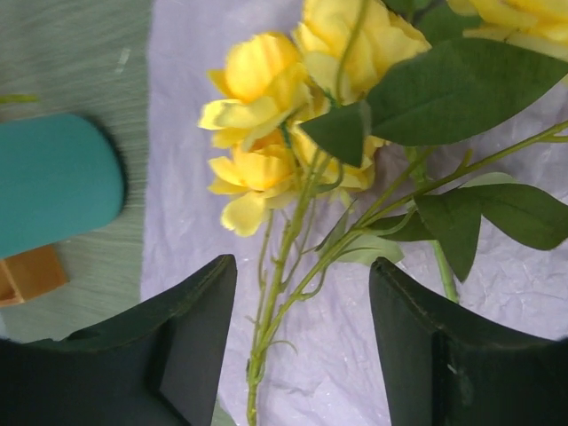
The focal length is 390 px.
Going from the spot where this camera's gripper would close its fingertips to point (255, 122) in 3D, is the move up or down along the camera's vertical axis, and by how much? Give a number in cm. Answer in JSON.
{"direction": "up", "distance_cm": 5.9}

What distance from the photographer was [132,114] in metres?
0.30

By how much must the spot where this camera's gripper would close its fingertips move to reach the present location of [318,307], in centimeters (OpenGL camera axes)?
(1.6, -4.2, -10.3)

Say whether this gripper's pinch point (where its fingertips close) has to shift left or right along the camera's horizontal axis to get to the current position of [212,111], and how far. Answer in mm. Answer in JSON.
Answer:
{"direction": "left", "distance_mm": 39}

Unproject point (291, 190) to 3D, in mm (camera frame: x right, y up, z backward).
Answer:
(5, 13, -215)

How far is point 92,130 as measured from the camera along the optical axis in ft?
1.01

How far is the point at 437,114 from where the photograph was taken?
115 mm

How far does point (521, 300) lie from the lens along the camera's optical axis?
17.6cm

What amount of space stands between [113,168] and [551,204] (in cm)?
29.3

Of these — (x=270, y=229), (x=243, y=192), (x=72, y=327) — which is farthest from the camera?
(x=72, y=327)

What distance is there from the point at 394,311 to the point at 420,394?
0.03 m

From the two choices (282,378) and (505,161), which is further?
(282,378)

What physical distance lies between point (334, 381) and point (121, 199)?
0.729 feet

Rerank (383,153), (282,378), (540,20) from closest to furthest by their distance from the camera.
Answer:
(540,20) < (383,153) < (282,378)

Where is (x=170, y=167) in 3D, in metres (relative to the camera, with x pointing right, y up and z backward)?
(-0.083, 0.034, -0.290)

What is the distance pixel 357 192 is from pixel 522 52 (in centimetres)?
11.8

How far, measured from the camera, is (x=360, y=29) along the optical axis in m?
0.12

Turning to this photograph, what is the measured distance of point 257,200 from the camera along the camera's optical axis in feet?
0.72

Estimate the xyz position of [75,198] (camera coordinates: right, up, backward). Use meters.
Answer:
(-0.153, 0.011, -0.292)

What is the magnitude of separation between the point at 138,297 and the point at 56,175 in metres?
0.15

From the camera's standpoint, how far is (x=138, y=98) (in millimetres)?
288

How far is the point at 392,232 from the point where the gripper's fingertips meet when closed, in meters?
0.05

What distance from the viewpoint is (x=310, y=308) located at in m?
0.26

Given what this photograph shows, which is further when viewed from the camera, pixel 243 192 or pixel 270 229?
pixel 270 229

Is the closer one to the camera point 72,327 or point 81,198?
point 81,198

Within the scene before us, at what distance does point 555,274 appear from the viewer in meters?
0.16

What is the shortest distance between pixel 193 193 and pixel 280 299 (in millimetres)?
99
